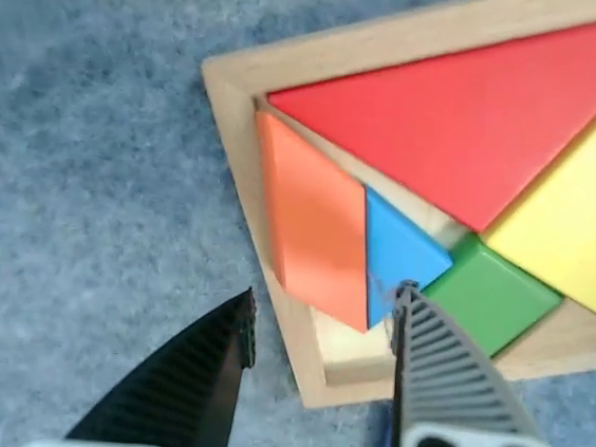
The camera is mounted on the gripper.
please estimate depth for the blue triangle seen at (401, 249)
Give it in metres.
0.134
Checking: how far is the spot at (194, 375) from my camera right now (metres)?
0.096
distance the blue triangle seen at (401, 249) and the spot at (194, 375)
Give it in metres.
0.067
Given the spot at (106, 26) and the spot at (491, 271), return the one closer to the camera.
spot at (106, 26)
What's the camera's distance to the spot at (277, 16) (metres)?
0.115
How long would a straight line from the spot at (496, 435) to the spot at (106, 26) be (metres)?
0.119
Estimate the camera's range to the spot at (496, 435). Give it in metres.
0.077
